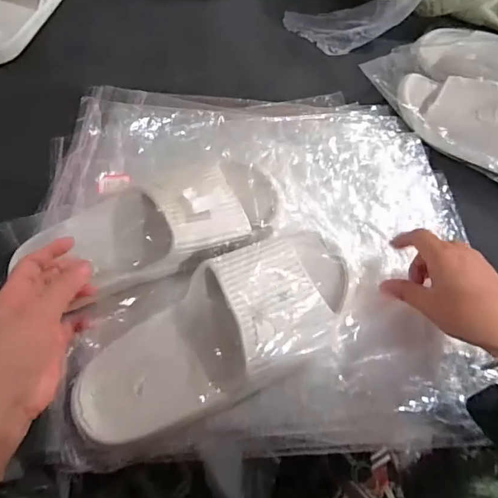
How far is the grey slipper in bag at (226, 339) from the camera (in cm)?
40.3
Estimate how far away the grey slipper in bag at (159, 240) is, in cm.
44.8
